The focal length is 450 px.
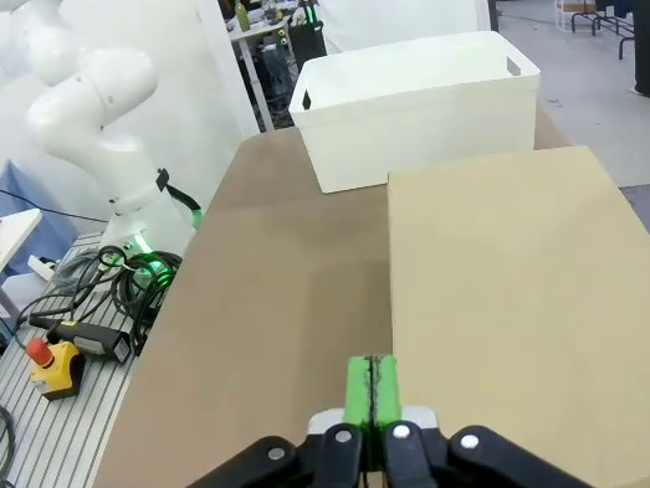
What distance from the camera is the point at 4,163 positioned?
6.442ft

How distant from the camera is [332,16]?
7.949 ft

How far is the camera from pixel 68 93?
24.82 inches

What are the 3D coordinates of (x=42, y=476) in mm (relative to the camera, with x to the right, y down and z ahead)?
(-431, 351, 523)

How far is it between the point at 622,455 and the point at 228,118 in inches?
78.69

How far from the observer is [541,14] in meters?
4.590

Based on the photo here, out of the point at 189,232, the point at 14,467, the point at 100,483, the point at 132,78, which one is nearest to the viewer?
the point at 100,483

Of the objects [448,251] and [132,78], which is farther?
[132,78]

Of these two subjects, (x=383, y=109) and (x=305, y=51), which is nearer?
(x=383, y=109)

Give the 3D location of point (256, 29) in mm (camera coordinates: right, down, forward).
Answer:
(-464, -1436, 2761)

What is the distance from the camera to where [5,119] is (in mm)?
1858

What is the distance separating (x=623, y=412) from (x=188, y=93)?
1.968 meters

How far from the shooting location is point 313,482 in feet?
0.290

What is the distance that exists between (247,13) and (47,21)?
9.250 feet

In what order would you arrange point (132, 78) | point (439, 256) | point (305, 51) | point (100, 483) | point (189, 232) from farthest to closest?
point (305, 51)
point (189, 232)
point (132, 78)
point (100, 483)
point (439, 256)

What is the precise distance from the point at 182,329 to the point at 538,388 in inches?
16.66

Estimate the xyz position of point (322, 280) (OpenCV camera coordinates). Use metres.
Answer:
(-0.003, 0.043, 0.539)

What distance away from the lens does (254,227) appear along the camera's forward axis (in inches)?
25.98

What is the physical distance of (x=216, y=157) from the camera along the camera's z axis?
2.050 m

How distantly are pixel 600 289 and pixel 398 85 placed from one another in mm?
592

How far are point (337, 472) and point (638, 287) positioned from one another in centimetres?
28.1

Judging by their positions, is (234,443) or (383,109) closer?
(234,443)

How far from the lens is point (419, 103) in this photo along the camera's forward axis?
57.0cm
